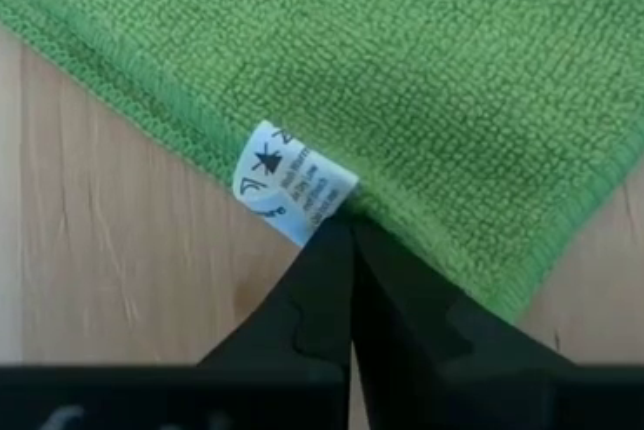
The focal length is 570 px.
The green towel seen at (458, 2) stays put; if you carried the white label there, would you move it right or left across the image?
right

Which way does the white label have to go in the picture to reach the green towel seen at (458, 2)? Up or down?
up

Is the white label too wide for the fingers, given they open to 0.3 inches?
Yes

